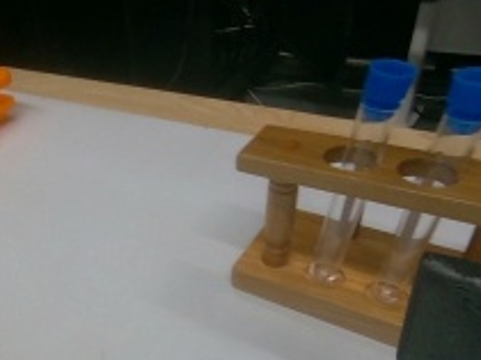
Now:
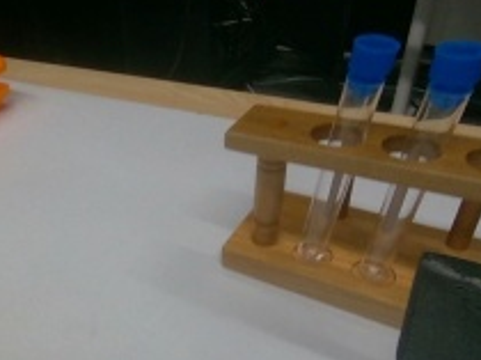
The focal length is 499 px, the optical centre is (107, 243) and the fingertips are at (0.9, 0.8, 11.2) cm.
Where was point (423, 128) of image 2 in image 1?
[440, 151]
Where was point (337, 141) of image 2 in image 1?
[351, 163]
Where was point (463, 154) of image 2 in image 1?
out of view
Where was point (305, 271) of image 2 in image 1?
[317, 293]
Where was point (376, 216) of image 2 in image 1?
[391, 237]
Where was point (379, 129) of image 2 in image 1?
[394, 153]
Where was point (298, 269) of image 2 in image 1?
[310, 291]
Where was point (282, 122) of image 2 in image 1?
[295, 144]
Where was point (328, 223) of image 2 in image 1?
[341, 244]
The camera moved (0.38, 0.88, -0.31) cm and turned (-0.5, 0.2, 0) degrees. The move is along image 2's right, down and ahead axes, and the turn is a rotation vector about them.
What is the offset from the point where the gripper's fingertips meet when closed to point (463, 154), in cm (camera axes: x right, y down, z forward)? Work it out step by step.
Same point in image 1: out of view, so can't triangulate
Depth by eye: about 19.2 cm
Right of the camera: about 13.9 cm
Down from the camera: about -3.5 cm
From the fingertips = (right, down, depth) - fingertips = (13.9, -3.5, 19.2) - (0.9, 0.8, 11.2) = (13.0, -4.3, 8.0) cm
If I closed now, would that point be between the fingertips? no
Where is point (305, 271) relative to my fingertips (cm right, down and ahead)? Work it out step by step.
Same point in image 1: (317, 293)
Lens distortion: small
With the camera's turn undone = (317, 293) rotated by (0.5, -0.2, 0) degrees = (315, 289)
Disparity in y = 289 - 271 = 18 px
Pixels from centre = 289 - 243 = 46 px
Depth = (focal length * move down - pixels from centre * move ahead) / disparity = (499 * 0.88 - 46 * (-0.31)) / 18 = (439.12 - (-14.26)) / 18 = 453.38 / 18 = 25.2 cm
Right of the camera = (x - centre x) * depth / focal length = (305 - 107) * 25.2 / 499 = 10.0 cm
Down from the camera = (y - centre y) * depth / focal length = (271 - 243) * 25.2 / 499 = 1.4 cm
From the fingertips = (right, down, depth) - fingertips = (10.0, 1.4, 25.2) - (0.9, 0.8, 11.2) = (9.1, 0.6, 14.0) cm
If I closed now, would that point be between the fingertips? no
